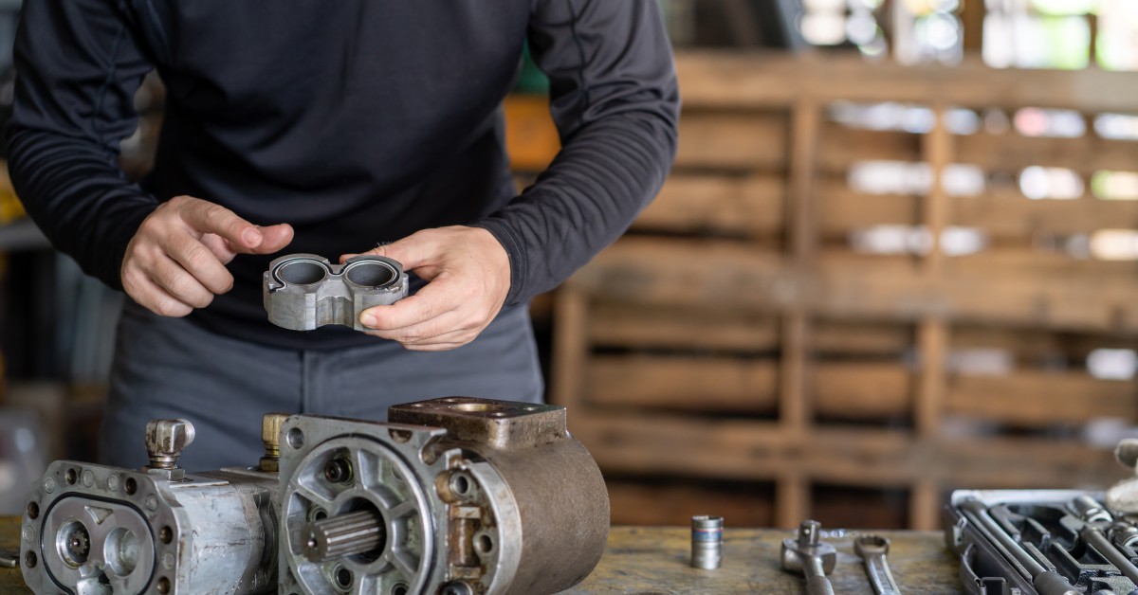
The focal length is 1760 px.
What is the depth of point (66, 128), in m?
1.567
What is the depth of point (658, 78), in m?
1.579
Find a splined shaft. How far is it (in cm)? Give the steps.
Position in the image: (343, 536)
Edges: (303, 545), (382, 526)
Size in pixels = sqrt((382 - 303)**2 + (545 - 526)**2) = 81 px
True size ~ 5.3 cm
Depth = focal length * true size / size in pixels = 1760 * 5.3 / 81 = 115.2 cm
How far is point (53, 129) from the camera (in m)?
1.559
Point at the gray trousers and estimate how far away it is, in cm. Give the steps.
Position in the image: (290, 383)
Edges: (109, 396), (536, 362)
Size in pixels = sqrt((536 - 109)**2 + (396 - 362)**2) = 428 px
True size ~ 38.6 cm
Depth = focal length * true size / size in pixels = 1760 * 38.6 / 428 = 158.7 cm
